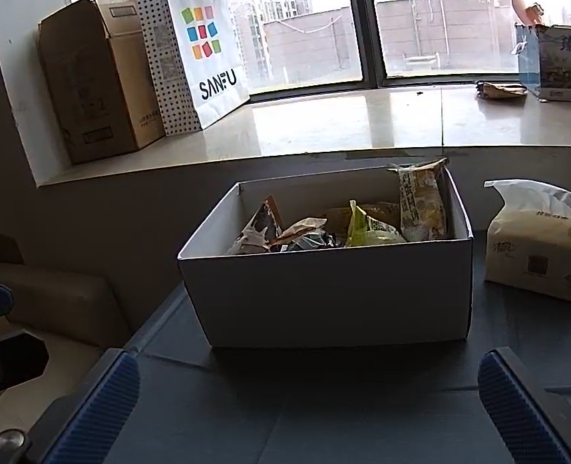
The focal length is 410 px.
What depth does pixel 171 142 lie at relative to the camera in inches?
35.80

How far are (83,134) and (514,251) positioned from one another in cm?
95.9

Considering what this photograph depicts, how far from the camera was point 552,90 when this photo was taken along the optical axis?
0.665m

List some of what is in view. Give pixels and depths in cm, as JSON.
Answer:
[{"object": "white SANFU paper bag", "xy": [196, 54], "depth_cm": 93.4}, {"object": "pale stone sill", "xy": [379, 121], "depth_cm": 70.4}]

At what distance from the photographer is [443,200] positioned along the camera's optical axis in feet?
1.538

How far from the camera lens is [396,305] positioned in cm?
37.7

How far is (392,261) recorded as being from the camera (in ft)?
1.164

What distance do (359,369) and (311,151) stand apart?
346 millimetres

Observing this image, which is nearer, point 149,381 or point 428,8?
point 149,381

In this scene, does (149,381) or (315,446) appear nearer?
(315,446)

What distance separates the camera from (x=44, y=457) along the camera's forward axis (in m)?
0.064

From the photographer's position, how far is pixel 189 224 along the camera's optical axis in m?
0.751

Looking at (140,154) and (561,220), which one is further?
(140,154)

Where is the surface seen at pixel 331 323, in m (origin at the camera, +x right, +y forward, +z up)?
(0.045, 0.403, -0.092)

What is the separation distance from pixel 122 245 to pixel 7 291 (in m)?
0.674

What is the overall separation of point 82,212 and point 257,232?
562mm

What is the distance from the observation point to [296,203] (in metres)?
0.568

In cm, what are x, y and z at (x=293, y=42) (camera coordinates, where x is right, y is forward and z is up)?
(2.0, 109.0, 54.5)
